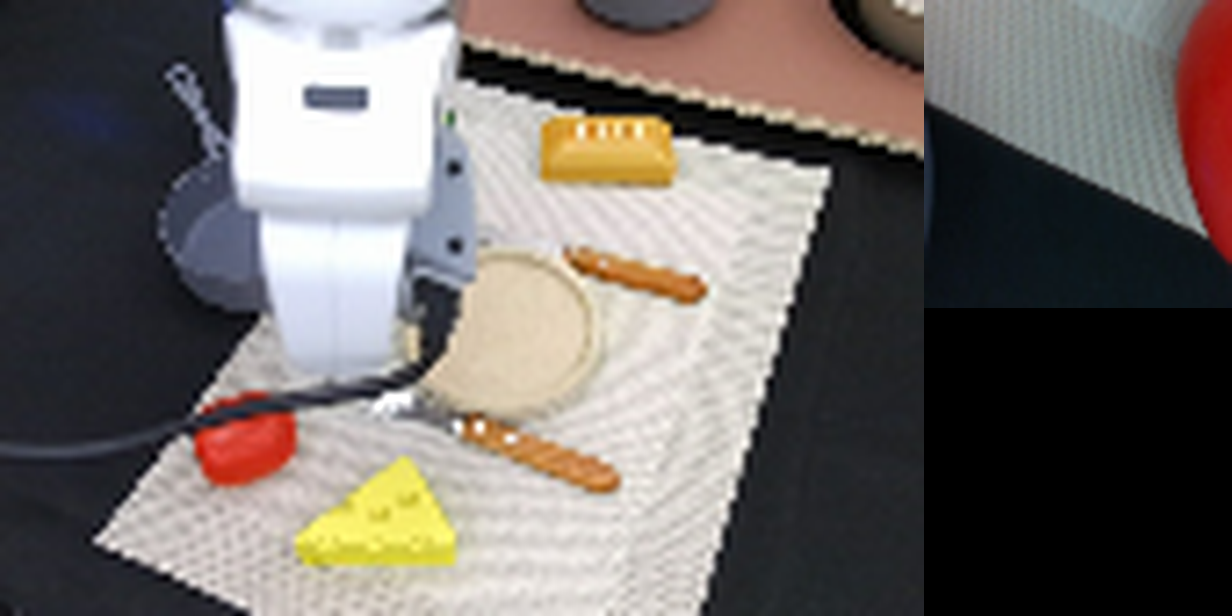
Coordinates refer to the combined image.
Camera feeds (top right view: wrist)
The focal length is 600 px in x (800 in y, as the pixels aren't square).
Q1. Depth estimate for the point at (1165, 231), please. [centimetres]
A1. 23.0 cm

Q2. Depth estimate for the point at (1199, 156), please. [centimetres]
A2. 17.2 cm

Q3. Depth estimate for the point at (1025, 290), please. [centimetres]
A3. 24.6 cm

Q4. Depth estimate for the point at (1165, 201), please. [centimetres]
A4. 22.1 cm

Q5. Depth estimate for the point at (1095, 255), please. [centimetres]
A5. 23.7 cm

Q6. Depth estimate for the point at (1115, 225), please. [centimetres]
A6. 23.0 cm

